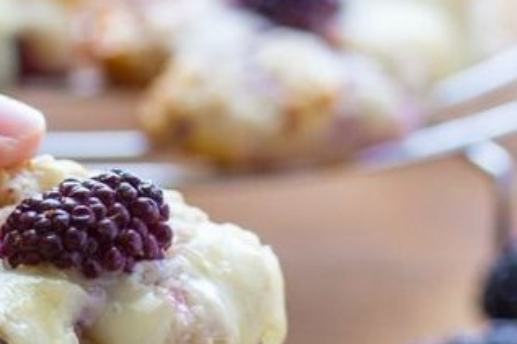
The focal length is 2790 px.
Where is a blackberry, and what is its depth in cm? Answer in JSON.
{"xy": [90, 225], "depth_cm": 39.7}
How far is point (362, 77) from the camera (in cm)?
58.9
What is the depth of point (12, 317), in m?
0.39
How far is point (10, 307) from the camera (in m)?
0.39
